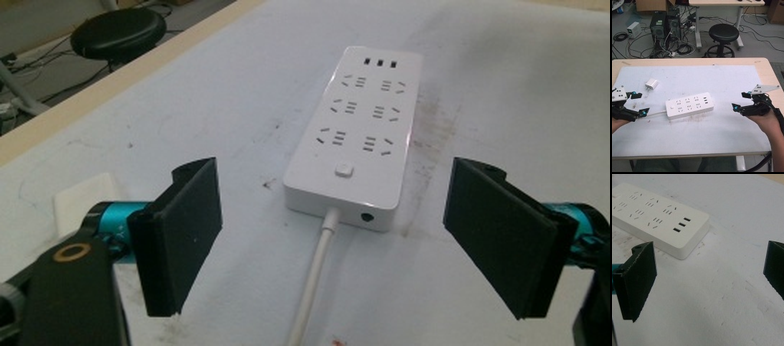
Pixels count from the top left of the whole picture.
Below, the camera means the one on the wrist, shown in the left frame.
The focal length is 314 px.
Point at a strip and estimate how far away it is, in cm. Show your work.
Position in the image: (356, 133)
Edge pixels: (306, 130), (408, 147)
Size in pixels = sqrt((408 - 306)^2 + (147 - 130)^2) = 103 px
Physical size ≈ 8.5 cm
Depth = focal length * physical size / size in pixels = 314 * 8.5 / 103 = 25.9 cm
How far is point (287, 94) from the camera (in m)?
0.354
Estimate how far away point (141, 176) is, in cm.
28.5
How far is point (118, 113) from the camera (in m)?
0.352
